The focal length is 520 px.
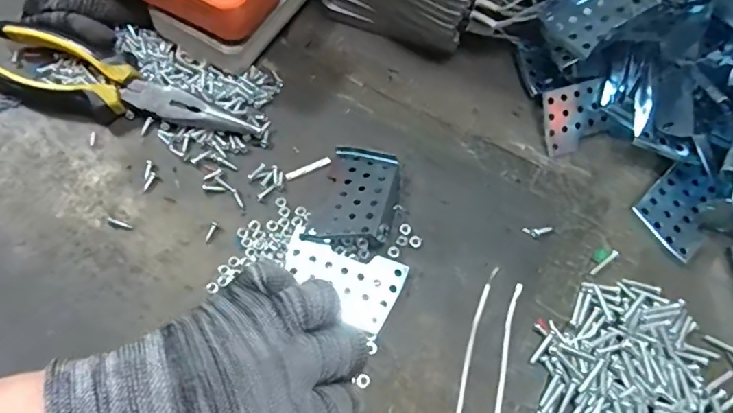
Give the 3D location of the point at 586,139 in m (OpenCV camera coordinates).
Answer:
(0.151, -0.046, 0.363)

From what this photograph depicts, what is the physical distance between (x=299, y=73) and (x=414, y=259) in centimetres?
16.0

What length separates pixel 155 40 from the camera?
0.37 meters

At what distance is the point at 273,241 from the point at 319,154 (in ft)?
0.22

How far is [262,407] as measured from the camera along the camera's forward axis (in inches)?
7.93

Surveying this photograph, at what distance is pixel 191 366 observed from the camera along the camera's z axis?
210 mm

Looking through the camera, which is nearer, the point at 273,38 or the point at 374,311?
the point at 374,311

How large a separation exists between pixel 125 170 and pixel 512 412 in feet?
0.91

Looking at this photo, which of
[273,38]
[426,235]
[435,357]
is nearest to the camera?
[435,357]

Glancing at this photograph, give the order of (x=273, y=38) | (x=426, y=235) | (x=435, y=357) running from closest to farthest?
(x=435, y=357) → (x=426, y=235) → (x=273, y=38)

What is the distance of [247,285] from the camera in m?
0.24

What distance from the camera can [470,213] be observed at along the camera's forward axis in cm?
33.4

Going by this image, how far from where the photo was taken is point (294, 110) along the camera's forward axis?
0.36 m

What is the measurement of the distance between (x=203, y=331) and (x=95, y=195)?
159 millimetres

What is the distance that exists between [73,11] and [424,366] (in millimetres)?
325

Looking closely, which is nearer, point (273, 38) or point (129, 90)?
point (129, 90)

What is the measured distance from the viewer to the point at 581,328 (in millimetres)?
308

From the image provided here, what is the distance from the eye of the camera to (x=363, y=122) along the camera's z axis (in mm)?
358

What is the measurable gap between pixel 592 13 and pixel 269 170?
9.14 inches

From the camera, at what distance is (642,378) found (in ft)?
0.96

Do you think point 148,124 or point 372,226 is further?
point 148,124

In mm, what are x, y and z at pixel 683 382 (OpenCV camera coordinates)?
(176, 97, 295)

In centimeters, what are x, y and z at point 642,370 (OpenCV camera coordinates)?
(15.3, 9.1, 29.5)
